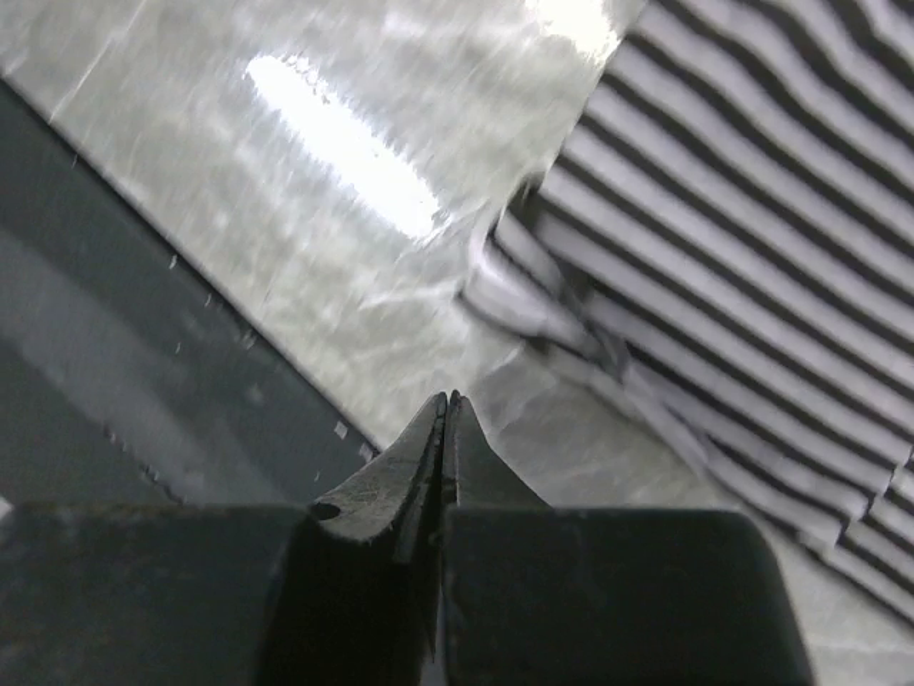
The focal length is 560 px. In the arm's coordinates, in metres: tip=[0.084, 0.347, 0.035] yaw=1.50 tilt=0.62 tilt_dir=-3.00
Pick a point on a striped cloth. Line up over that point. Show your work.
Striped cloth: at (706, 263)
Where the gripper would land: (464, 379)
Offset right in the picture ≈ 0.068 m
Offset up in the picture ≈ 0.037 m
Picture right, in the arm's axes = (cos(yaw), sin(yaw)) = (cos(1.50), sin(1.50)) = (0.071, 0.997)
Picture up, in the arm's axes = (-sin(yaw), cos(yaw)) = (-0.997, 0.071)
Move = offset right × picture right + offset up × picture up = 0.068 × (0.071, 0.997) + 0.037 × (-0.997, 0.071) = (-0.032, 0.070) m
Target = tip + move = (0.084, 0.347) + (-0.032, 0.070) = (0.052, 0.417) m
Distance to move = √((-0.032)² + 0.070²) = 0.077 m
Lined up before moving (within 0.02 m)? 0.077 ≥ 0.02, so no
